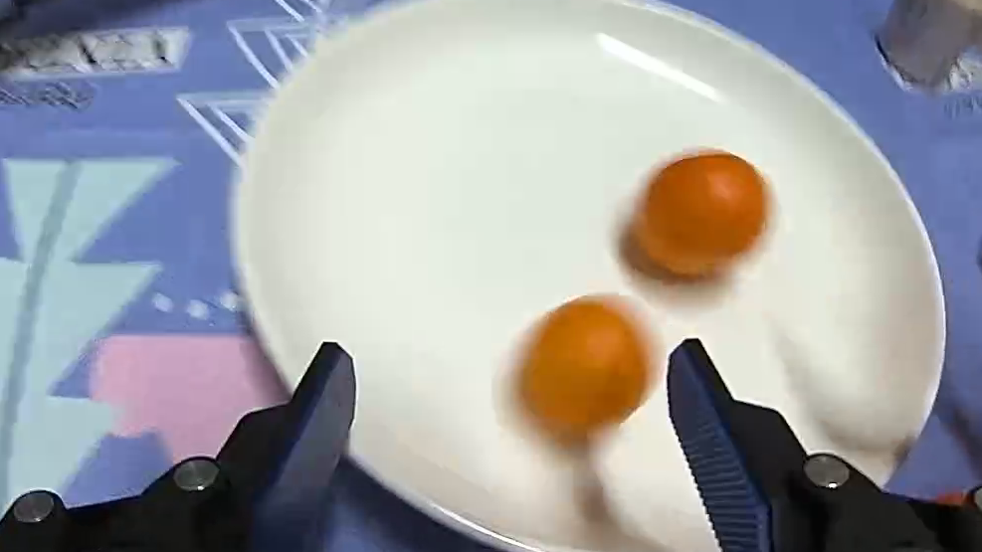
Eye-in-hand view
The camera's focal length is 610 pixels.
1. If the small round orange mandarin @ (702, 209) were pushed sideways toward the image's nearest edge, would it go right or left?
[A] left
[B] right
[B]
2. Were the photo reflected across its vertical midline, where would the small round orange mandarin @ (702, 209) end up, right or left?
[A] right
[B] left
[B]
